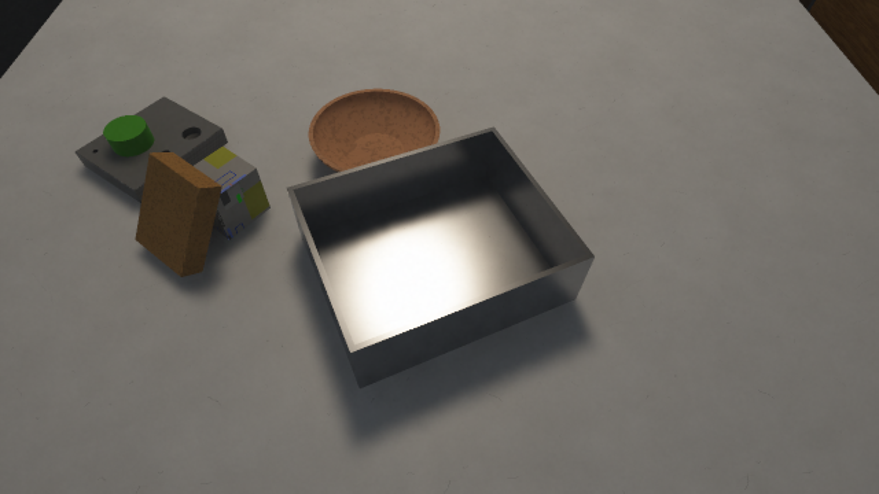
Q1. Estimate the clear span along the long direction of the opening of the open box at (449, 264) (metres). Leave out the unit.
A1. 0.17

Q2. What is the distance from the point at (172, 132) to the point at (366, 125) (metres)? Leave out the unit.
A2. 0.18

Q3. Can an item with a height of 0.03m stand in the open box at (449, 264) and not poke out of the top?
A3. Yes.

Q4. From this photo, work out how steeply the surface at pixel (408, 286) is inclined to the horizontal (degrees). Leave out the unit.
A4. 0

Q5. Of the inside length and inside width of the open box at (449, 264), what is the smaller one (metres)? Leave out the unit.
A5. 0.14

